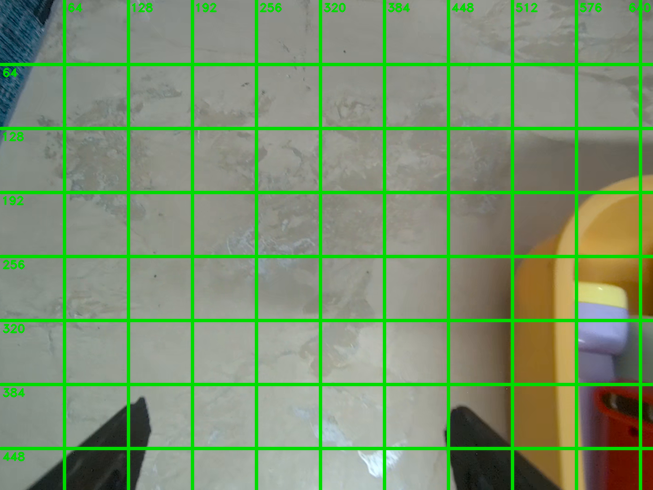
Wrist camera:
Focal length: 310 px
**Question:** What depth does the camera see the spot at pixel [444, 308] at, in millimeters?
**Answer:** The depth is 216 mm.

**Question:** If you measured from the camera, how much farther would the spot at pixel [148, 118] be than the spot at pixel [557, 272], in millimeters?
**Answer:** It's 109 mm deeper.

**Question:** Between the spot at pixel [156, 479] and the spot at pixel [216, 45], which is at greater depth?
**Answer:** The spot at pixel [216, 45] is further away.

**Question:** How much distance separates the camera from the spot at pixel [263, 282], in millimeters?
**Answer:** It's about 224 mm away.

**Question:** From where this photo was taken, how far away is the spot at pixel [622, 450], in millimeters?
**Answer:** The spot at pixel [622, 450] sits about 147 mm away.

